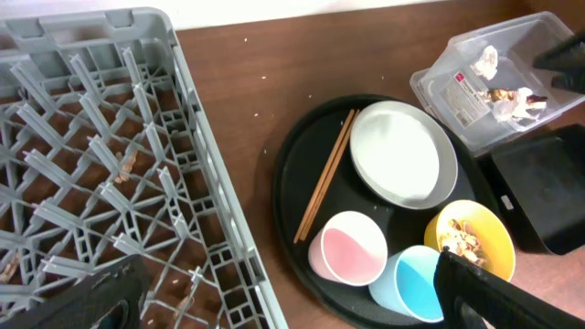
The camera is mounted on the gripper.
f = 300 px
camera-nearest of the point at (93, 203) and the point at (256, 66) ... point at (93, 203)
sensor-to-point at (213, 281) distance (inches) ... 13.5
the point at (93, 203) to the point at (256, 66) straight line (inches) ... 12.3
